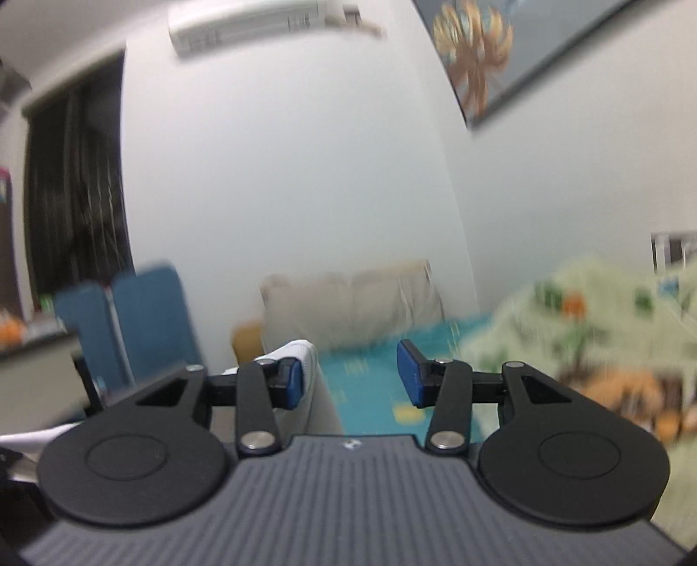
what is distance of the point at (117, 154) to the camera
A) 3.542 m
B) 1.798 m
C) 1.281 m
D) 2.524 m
C
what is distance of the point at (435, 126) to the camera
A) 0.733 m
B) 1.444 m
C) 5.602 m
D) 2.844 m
B
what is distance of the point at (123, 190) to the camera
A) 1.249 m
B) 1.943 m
A
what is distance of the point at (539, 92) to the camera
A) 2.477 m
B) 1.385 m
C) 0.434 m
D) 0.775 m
D
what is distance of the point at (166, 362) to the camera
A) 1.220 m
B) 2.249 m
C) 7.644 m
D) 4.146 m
A
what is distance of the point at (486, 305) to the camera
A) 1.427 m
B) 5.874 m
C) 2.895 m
A
